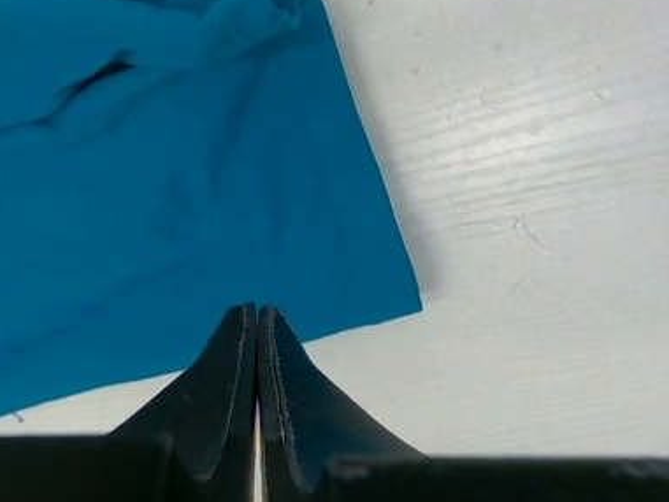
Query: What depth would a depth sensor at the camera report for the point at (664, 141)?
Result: 24.8 centimetres.
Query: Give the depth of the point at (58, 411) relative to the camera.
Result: 29.7 centimetres.
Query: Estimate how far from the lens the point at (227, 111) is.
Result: 24.5 centimetres.
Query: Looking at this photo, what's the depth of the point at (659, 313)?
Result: 27.3 centimetres.
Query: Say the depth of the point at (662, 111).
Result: 24.4 centimetres.
